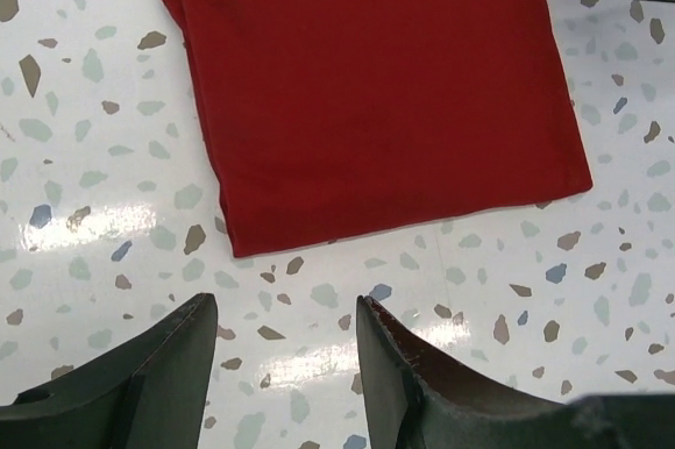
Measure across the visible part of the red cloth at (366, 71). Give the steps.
Actual size ≈ 24.6 cm
Edge pixels: (197, 103), (553, 37)
Apparent size = √((553 - 197)² + (103 - 37)²) = 362 px
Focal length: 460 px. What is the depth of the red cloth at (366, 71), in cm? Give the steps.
Distance from the camera = focal length × actual size / apparent size = 460 × 24.6 / 362 = 31.3 cm
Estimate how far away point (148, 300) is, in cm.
28.9
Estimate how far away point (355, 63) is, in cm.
28.4
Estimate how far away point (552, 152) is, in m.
0.308
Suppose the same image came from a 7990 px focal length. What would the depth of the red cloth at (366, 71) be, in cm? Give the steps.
Distance from the camera = focal length × actual size / apparent size = 7990 × 24.6 / 362 = 543.0 cm
